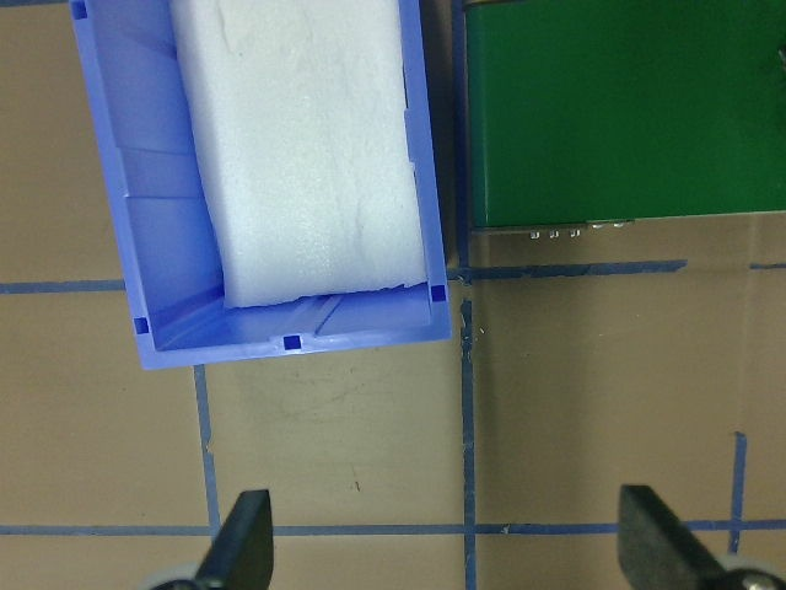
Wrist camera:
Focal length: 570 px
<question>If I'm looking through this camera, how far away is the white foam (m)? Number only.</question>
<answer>0.434</answer>
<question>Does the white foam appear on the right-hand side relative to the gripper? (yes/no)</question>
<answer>no</answer>
